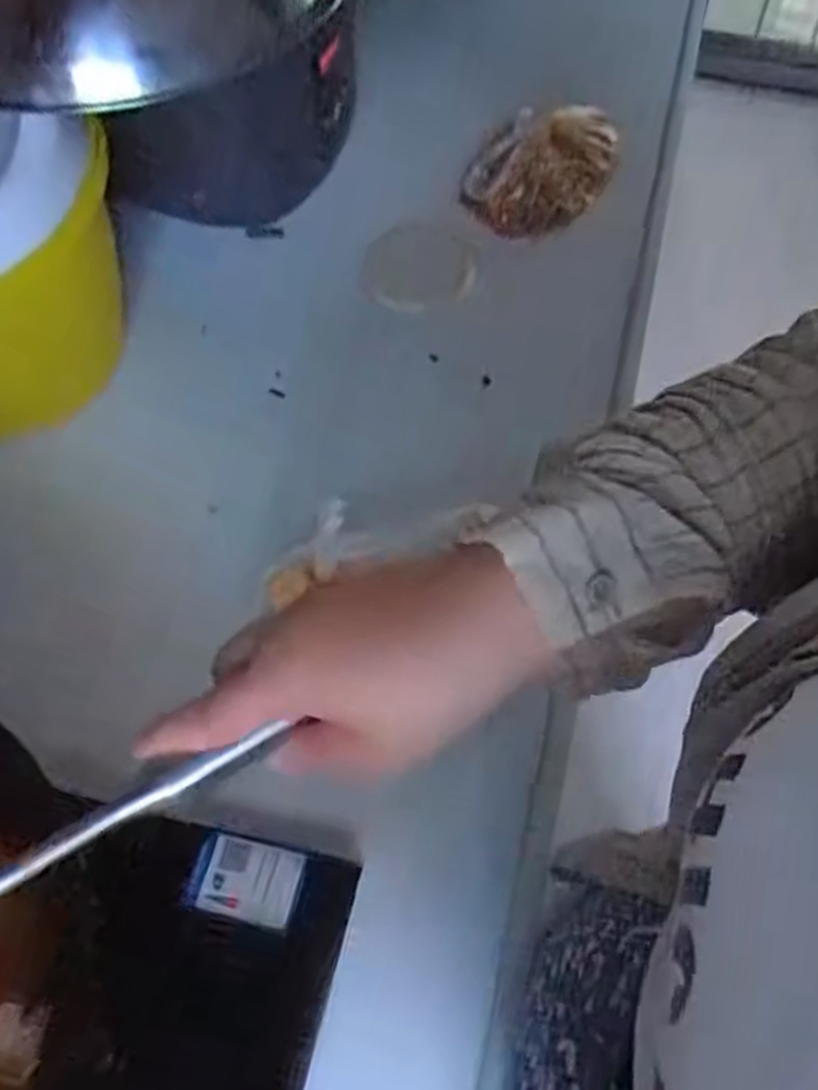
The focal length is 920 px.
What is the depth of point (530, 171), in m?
0.765
